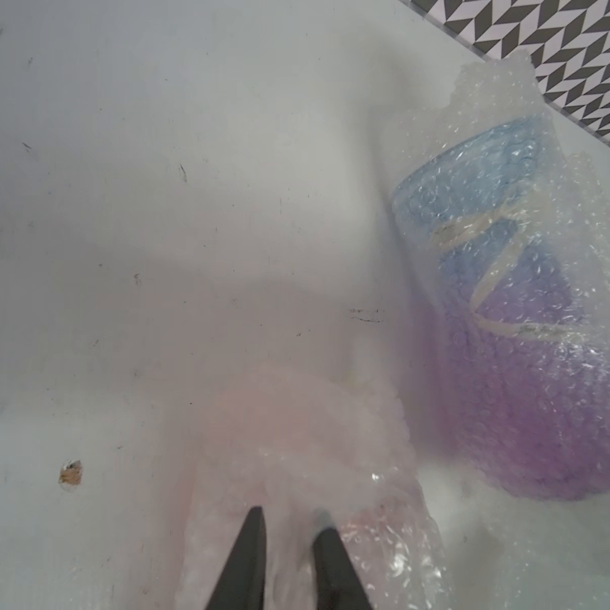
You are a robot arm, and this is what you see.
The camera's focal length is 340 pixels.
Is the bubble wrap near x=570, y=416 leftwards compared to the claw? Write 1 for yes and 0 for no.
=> 0
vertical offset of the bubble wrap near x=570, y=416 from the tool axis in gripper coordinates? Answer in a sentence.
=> For the arm to point straight at the bubble wrap near x=570, y=416, its up/down shift in the end effector's frame is 5.4 centimetres down.
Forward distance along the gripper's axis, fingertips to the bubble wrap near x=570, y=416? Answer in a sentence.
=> The remaining forward travel before the fingers are even with the bubble wrap near x=570, y=416 is 9.4 centimetres.
